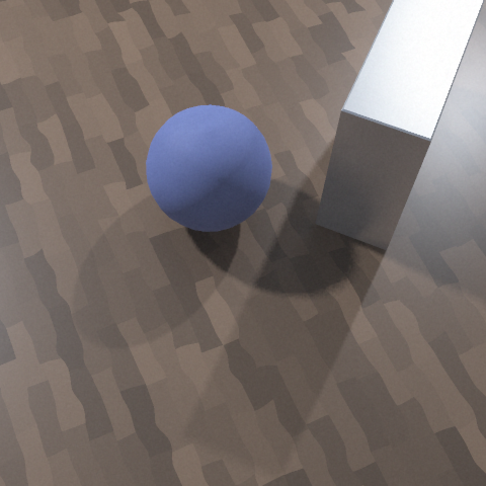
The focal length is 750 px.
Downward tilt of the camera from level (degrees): 60
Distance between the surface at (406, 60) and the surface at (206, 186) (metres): 0.112
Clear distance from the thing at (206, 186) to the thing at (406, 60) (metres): 0.028
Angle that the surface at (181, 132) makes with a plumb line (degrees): 67
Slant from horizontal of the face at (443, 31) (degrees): 0
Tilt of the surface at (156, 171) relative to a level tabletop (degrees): 64
